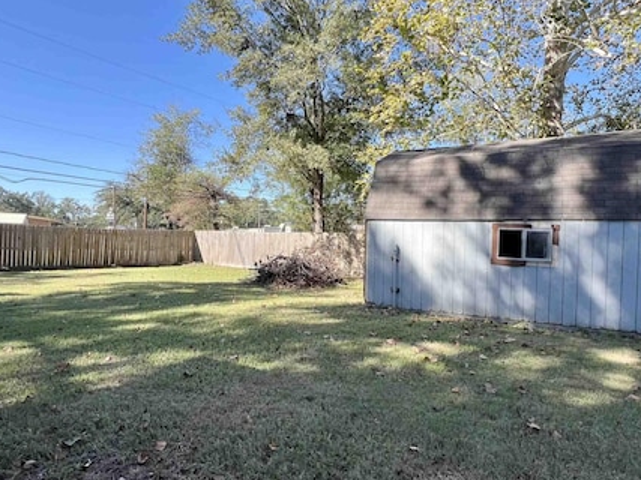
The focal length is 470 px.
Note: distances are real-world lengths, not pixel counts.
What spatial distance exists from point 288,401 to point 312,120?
15055 millimetres

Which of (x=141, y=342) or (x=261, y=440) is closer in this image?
(x=261, y=440)

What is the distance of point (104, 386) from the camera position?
4095 millimetres

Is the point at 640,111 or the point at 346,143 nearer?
the point at 640,111

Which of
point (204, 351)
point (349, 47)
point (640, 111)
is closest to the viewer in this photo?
point (204, 351)

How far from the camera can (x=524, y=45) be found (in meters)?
11.1

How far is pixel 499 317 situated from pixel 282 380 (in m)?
4.98

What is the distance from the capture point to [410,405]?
3.72m

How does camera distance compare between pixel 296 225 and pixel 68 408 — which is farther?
pixel 296 225

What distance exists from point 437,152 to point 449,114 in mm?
3522

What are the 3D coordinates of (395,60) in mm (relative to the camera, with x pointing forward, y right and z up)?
(13307, 2141, 5069)

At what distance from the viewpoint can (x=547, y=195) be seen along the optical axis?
781 cm

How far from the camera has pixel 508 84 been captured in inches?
448

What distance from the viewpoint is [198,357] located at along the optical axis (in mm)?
5100

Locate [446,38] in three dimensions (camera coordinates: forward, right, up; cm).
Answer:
(1091, 295, 470)

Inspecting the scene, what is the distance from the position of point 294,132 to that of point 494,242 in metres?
10.6

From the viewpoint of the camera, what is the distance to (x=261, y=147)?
17.8 metres

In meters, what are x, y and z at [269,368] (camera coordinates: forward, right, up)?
(4.78, -0.51, -1.31)

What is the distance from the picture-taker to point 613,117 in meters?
12.1

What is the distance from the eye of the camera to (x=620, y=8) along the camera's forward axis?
34.0 feet

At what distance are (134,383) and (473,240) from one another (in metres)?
6.15

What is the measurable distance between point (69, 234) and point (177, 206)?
10940mm

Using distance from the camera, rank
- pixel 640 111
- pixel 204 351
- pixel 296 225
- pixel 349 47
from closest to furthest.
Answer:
pixel 204 351, pixel 640 111, pixel 349 47, pixel 296 225
